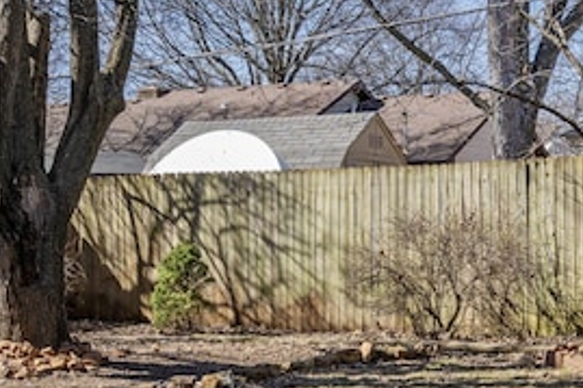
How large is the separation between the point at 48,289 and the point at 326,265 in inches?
142

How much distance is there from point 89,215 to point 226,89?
512 inches

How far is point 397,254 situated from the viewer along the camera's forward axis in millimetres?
10506

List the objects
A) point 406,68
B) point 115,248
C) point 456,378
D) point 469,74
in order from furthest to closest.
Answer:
1. point 406,68
2. point 469,74
3. point 115,248
4. point 456,378

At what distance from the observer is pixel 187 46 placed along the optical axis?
27984 mm

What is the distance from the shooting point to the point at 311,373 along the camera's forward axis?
25.7 feet

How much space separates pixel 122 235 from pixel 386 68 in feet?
49.9

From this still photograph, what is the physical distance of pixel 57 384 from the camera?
7.34 m

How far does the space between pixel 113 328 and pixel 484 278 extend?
4.12 metres

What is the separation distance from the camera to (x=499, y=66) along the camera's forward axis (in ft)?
45.5

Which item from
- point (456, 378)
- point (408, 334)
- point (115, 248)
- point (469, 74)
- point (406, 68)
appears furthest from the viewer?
point (406, 68)

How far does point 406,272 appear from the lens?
10.4 m

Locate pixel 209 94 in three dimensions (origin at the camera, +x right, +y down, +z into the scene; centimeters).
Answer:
(-183, -225, 2576)

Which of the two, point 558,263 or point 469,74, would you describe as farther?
point 469,74

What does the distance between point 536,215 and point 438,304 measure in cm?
126

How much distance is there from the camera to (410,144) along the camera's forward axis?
79.1 ft

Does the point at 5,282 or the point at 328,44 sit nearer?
the point at 5,282

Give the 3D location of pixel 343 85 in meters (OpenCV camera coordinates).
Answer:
(1.12, -2.29, 23.48)

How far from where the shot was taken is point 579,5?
46.1ft

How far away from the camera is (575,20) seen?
46.6 feet

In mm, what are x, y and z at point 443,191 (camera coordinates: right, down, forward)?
(1479, -27, 10620)

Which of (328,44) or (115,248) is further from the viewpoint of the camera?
(328,44)

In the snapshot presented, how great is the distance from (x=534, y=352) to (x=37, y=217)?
3950 mm
